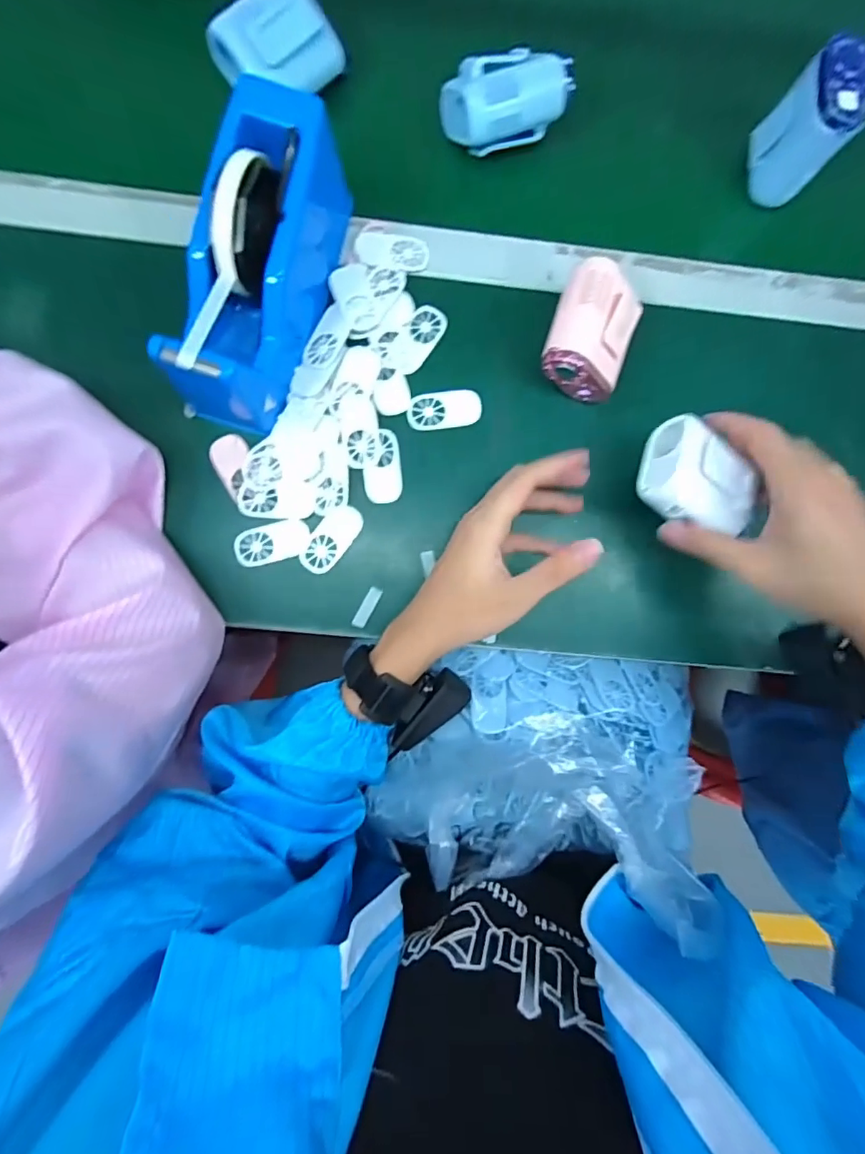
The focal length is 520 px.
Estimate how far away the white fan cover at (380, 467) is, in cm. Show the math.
Edge pixels: (377, 430), (386, 504)
Physical size: about 6.0 cm
Size in the image = sqrt((386 - 377)^2 + (504 - 430)^2) = 75 px
Distance from the camera = focal length * physical size / size in the image = 520 * 6.0 / 75 = 41.6 cm
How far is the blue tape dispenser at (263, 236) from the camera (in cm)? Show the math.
Edge pixels: (313, 94), (206, 420)
Physical size: about 24.0 cm
Size in the image = sqrt((313 - 206)^2 + (420 - 94)^2) = 343 px
Distance from the camera = focal length * physical size / size in the image = 520 * 24.0 / 343 = 36.4 cm
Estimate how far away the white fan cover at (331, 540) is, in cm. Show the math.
Edge pixels: (354, 508), (307, 570)
Physical size: about 6.2 cm
Size in the image = sqrt((354 - 307)^2 + (570 - 508)^2) = 78 px
Distance from the camera = focal length * physical size / size in the image = 520 * 6.2 / 78 = 41.3 cm
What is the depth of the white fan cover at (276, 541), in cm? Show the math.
Edge pixels: (234, 553), (310, 533)
Physical size: about 6.2 cm
Size in the image = sqrt((310 - 234)^2 + (553 - 533)^2) = 79 px
Distance from the camera = focal length * physical size / size in the image = 520 * 6.2 / 79 = 40.8 cm
